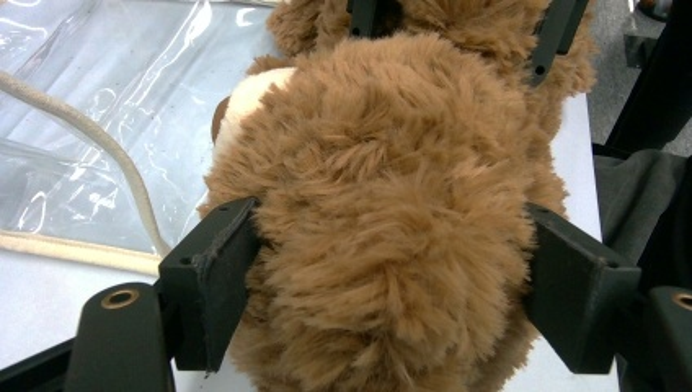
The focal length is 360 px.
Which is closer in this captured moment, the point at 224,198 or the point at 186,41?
the point at 224,198

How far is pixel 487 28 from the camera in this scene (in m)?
0.131

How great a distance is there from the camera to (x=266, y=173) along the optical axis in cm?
8.6

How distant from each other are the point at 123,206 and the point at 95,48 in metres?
0.167

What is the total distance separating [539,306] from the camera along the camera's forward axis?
78 mm

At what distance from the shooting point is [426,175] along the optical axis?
75mm

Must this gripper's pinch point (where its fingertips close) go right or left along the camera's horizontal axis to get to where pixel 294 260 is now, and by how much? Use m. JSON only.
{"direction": "left", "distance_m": 0.020}

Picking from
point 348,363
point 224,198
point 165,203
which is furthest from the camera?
point 165,203

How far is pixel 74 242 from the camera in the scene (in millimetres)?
204

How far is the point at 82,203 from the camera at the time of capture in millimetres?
218

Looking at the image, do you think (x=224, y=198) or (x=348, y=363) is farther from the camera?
(x=224, y=198)

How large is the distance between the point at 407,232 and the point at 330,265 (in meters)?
0.016

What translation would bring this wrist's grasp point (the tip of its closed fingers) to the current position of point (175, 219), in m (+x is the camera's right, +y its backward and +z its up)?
(-0.111, -0.096, -0.007)

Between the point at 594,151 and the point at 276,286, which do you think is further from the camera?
the point at 594,151

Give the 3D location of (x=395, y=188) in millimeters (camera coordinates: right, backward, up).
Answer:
(10, -73, 2)

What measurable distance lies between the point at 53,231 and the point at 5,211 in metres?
0.038

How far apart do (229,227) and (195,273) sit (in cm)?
1.4

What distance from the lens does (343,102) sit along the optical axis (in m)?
0.082

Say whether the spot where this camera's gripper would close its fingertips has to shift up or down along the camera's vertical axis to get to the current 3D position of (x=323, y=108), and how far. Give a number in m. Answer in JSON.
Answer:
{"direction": "up", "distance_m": 0.028}

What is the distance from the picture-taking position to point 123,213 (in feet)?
0.701

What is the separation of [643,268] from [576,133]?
0.138m

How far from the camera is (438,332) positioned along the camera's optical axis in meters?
0.065

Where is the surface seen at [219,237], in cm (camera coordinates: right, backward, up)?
(-2.5, -7.1, -0.8)

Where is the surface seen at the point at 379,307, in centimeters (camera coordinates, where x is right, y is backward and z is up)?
(0.6, -6.6, -2.1)

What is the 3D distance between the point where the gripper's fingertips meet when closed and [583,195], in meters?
0.159

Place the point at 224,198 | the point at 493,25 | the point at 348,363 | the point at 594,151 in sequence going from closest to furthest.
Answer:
the point at 348,363 → the point at 224,198 → the point at 493,25 → the point at 594,151
